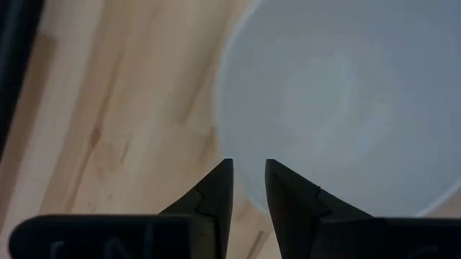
**How far do I need to slide sideways to line up with the white bowl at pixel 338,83?
(A) left by 84mm
(B) right by 84mm**
B

**Please tell me the depth of the white bowl as seen from the camera.
(A) 205mm
(B) 1291mm
(C) 699mm
(D) 379mm**
A

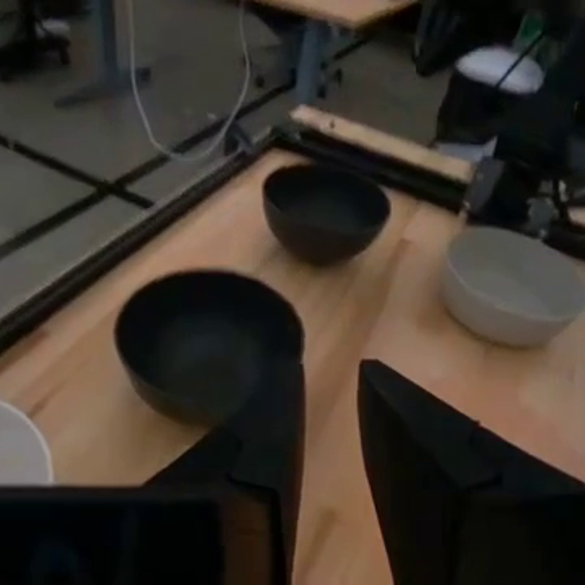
**How far do I need to slide sideways to line up with the black bowl at pixel 208,325?
(A) right by 86mm
(B) left by 86mm**
B

**Please tell me the depth of the black bowl at pixel 208,325 as seen from the camera.
(A) 248mm
(B) 483mm**
B

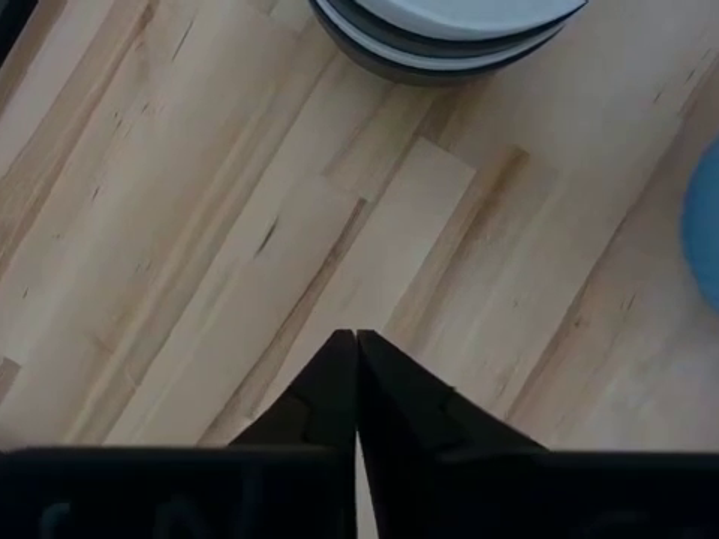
**How far do I need to slide sideways to line up with the blue bowl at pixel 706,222?
(A) left by 193mm
(B) right by 193mm**
B

**Please tell me the depth of the blue bowl as seen from the camera.
(A) 252mm
(B) 383mm
(C) 109mm
(D) 166mm**
A

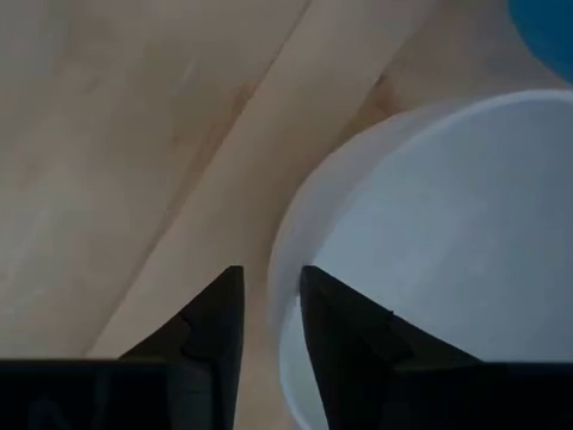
**How far do I need to slide sideways to line up with the blue bowl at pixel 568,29?
(A) left by 119mm
(B) right by 119mm**
B

**Please tell me the depth of the blue bowl as seen from the camera.
(A) 38mm
(B) 76mm
(C) 151mm**
C

